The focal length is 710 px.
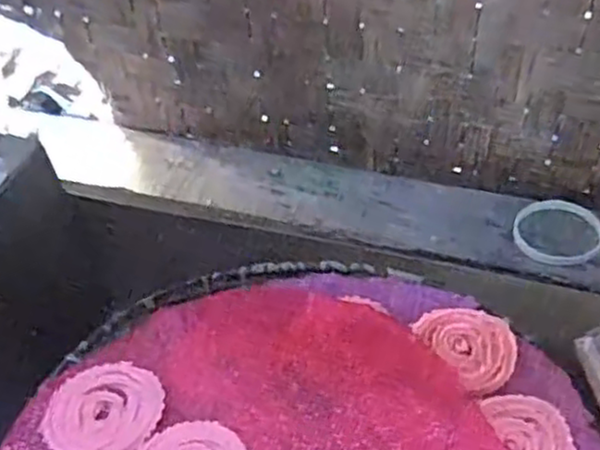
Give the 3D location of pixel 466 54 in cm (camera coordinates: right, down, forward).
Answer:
(15.8, -15.8, 69.0)

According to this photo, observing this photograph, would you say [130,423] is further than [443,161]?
No

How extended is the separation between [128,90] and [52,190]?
0.246 metres

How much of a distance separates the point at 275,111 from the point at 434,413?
0.459 metres

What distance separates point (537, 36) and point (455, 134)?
14.6cm

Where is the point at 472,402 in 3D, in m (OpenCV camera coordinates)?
(0.115, 0.117, 0.456)

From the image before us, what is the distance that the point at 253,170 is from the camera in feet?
2.794

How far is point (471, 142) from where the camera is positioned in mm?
764

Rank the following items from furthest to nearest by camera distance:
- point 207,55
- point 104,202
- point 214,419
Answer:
point 207,55
point 104,202
point 214,419

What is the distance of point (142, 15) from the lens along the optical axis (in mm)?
805

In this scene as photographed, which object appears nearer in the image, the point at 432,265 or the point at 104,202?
the point at 432,265

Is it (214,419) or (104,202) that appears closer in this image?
(214,419)

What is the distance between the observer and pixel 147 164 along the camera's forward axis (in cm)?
86.3

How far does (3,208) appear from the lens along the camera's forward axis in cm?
65.1

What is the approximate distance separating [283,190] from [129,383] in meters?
0.367

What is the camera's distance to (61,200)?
2.321 ft

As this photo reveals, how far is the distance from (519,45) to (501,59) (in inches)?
0.90

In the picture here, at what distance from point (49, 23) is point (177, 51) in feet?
0.568

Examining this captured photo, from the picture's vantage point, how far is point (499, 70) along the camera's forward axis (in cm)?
68.8

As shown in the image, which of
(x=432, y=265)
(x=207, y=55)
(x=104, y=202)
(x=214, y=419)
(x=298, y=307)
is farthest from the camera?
(x=207, y=55)

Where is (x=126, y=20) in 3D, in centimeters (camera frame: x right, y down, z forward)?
(-18.6, -21.6, 81.9)

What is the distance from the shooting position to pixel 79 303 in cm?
72.8

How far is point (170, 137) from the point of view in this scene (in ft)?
2.998
